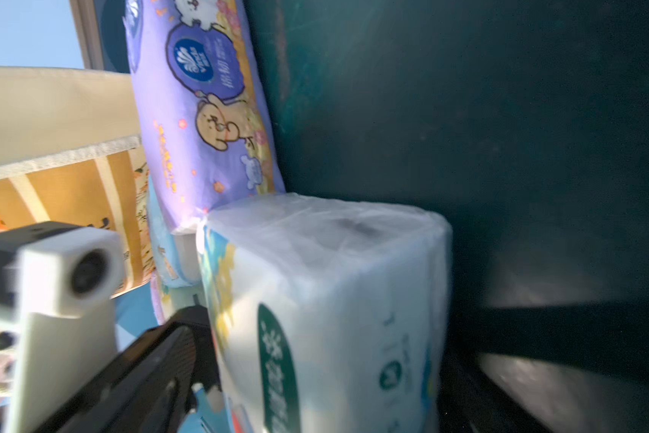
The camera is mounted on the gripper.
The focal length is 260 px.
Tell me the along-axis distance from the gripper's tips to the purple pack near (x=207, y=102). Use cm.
For the fingertips to be even with the purple pack near (x=207, y=102), the arm must advance 6.9 cm.
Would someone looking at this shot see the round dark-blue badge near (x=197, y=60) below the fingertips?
No.
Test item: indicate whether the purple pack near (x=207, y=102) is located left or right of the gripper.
In this image, the purple pack near (x=207, y=102) sits on the gripper's left.
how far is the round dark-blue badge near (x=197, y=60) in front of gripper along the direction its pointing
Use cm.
Measured along the approach axis, the fingertips are short of the round dark-blue badge near (x=197, y=60) by 7.9 cm.
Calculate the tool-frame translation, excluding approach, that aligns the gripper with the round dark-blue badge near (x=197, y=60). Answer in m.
To center the round dark-blue badge near (x=197, y=60) on the tool axis, the gripper moves 0.055 m to the left and 0.091 m up.
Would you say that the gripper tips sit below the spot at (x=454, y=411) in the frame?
No.
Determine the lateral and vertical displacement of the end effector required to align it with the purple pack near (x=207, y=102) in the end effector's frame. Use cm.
To line the gripper up with the purple pack near (x=207, y=102) in its own frame, it should move 4.9 cm to the left and 7.4 cm up.
